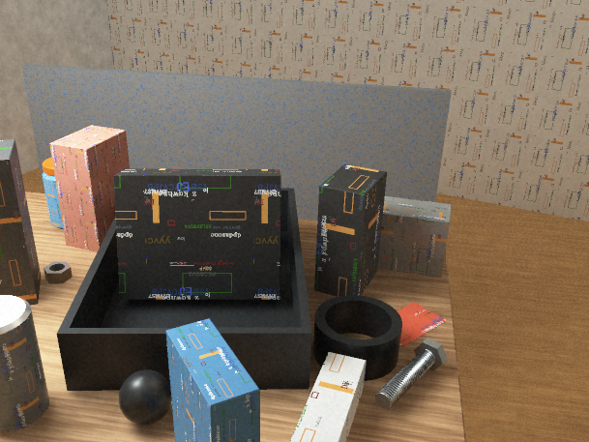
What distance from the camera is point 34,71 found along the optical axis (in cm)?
137.7

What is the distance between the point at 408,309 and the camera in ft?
2.61

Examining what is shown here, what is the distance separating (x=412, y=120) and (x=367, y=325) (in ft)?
2.16

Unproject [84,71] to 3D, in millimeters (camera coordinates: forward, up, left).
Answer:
(1357, 339, 474)

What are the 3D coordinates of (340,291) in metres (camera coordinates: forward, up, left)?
(0.812, -0.095, -0.062)

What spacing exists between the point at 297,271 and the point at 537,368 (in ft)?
5.01

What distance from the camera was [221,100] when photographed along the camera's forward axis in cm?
133.1

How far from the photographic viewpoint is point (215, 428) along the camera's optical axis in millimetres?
405

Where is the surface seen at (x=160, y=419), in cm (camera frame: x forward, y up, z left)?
(58.8, -19.5, 13.2)

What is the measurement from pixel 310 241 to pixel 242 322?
0.804ft

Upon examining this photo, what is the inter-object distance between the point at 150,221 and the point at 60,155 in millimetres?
213

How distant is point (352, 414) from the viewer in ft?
1.97

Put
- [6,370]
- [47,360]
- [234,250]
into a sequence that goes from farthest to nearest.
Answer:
[234,250], [47,360], [6,370]

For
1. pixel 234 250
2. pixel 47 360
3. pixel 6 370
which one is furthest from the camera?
pixel 234 250

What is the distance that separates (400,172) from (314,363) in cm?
72.6

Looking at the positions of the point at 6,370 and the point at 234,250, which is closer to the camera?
the point at 6,370

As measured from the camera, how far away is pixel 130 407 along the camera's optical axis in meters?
0.57

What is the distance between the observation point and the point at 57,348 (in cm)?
70.2

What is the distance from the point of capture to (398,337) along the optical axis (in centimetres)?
67.2

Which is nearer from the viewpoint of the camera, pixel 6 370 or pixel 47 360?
pixel 6 370

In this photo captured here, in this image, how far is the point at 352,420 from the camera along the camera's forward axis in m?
0.61

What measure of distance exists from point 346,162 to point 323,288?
1.878 ft
